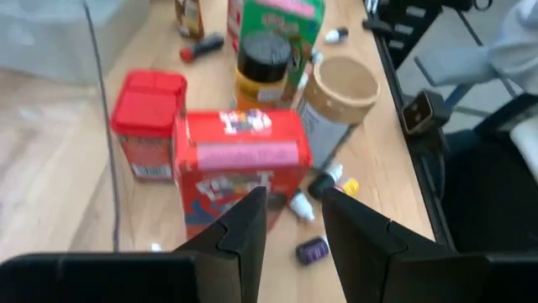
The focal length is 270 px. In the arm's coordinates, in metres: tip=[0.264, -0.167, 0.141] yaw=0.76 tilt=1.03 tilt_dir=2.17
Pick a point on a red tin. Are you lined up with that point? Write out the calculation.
Red tin: at (146, 126)
Where the gripper would land if it went straight down: (237, 285)
Offset right in the image ~ -0.084 m
Offset up in the image ~ 0.083 m
Image right, in the arm's axes = (cos(yaw), sin(yaw)) = (cos(0.76), sin(0.76)) = (0.725, 0.689)
Image up, in the arm's axes = (-sin(yaw), cos(yaw)) = (-0.689, 0.725)
Move = offset right * image right + offset up * image up = -0.084 * (0.725, 0.689) + 0.083 * (-0.689, 0.725) = (-0.118, 0.002) m
New position = tip + move = (0.264, -0.167) + (-0.118, 0.002) = (0.146, -0.165) m
Distance to move = sqrt((-0.118)**2 + 0.002**2) = 0.118 m
Lined up (within 0.02 m)? 0.118 >= 0.02, so no
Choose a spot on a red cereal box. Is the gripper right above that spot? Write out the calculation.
Red cereal box: at (239, 164)
Where the gripper would land if it went straight down: (237, 285)
Offset right in the image ~ -0.020 m
Offset up in the image ~ 0.033 m
Image right, in the arm's axes = (cos(yaw), sin(yaw)) = (cos(0.76), sin(0.76)) = (0.725, 0.689)
Image up, in the arm's axes = (-sin(yaw), cos(yaw)) = (-0.689, 0.725)
Move = offset right * image right + offset up * image up = -0.020 * (0.725, 0.689) + 0.033 * (-0.689, 0.725) = (-0.037, 0.010) m
New position = tip + move = (0.264, -0.167) + (-0.037, 0.010) = (0.227, -0.157) m
Distance to move = sqrt((-0.037)**2 + 0.010**2) = 0.038 m
Lined up (within 0.02 m)? 0.038 >= 0.02, so no
